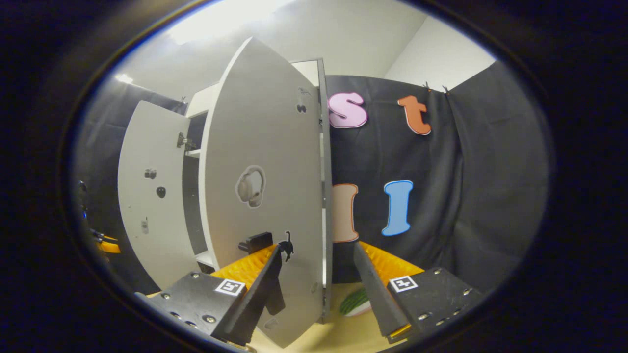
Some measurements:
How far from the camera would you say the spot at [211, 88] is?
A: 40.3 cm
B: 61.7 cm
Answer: A: 40.3 cm
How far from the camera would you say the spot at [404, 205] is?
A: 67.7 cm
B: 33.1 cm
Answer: A: 67.7 cm
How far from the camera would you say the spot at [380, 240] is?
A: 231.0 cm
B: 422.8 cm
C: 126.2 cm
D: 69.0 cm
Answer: D: 69.0 cm
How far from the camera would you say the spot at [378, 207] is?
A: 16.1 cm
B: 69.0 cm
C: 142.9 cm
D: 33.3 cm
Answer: B: 69.0 cm
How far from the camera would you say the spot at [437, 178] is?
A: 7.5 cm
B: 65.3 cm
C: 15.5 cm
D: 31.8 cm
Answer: B: 65.3 cm
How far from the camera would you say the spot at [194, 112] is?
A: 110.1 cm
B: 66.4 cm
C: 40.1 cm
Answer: C: 40.1 cm
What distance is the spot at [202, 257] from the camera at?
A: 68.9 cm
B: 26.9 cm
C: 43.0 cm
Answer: C: 43.0 cm
